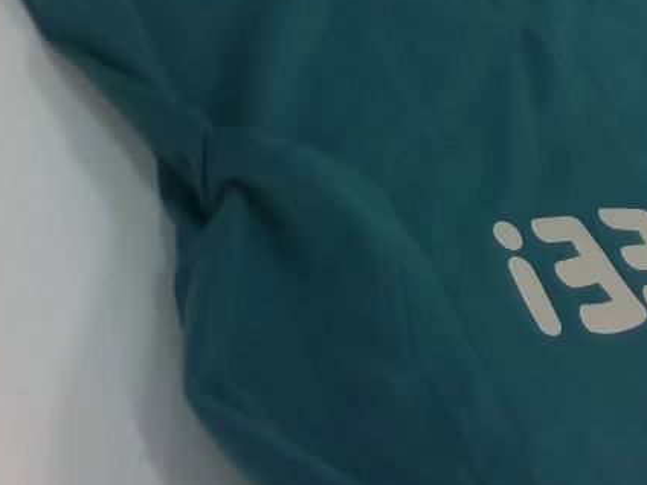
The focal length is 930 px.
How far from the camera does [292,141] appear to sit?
34.2 cm

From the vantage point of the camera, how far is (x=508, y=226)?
365 mm

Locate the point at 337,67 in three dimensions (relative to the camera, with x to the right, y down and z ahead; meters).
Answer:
(0.006, -0.073, 0.385)

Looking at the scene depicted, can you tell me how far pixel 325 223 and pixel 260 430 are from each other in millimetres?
78

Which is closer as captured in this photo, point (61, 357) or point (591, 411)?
point (61, 357)

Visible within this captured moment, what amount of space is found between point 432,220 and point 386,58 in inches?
3.55

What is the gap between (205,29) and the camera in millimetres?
368

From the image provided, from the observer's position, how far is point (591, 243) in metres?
0.378

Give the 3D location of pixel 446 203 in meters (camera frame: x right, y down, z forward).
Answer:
(0.048, -0.015, 0.359)

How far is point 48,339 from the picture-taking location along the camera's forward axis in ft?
0.876

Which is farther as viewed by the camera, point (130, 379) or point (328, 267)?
point (328, 267)

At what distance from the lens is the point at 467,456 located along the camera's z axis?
0.285 metres

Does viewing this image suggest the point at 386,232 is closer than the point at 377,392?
No

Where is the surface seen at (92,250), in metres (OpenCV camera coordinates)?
(-0.072, 0.003, 0.290)

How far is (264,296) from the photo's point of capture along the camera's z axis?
0.294 m

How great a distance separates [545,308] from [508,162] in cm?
7.5

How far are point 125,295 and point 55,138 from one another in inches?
2.52

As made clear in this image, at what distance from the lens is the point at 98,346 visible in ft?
0.890

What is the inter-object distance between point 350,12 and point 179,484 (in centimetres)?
23.5

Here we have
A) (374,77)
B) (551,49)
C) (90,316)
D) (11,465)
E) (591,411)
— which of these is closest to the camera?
(11,465)

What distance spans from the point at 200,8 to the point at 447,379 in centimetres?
18.2

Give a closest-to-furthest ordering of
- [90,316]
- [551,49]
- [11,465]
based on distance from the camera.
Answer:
[11,465] → [90,316] → [551,49]

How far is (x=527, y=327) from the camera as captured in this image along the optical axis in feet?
1.097
